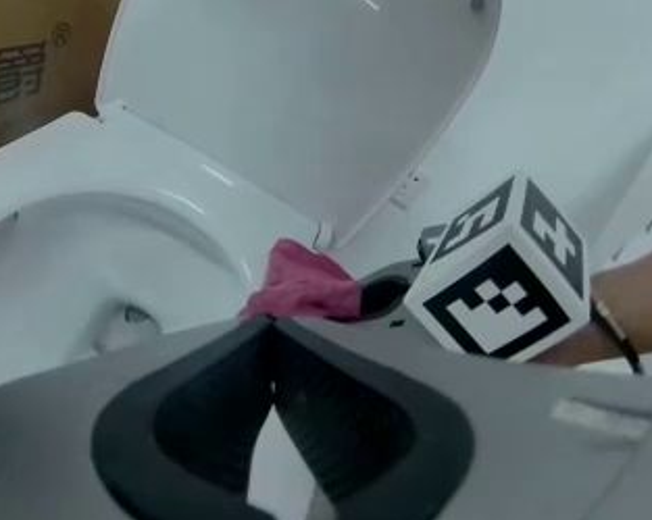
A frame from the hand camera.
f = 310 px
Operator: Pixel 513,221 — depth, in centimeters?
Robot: 13.2 cm, roughly.
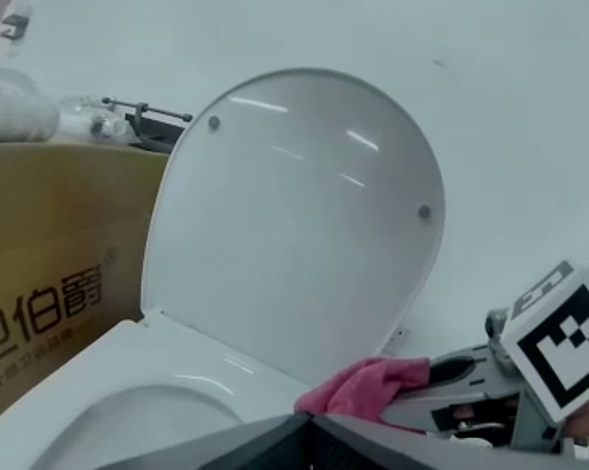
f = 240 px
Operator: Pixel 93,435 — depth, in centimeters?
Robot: 20.5 cm, roughly.
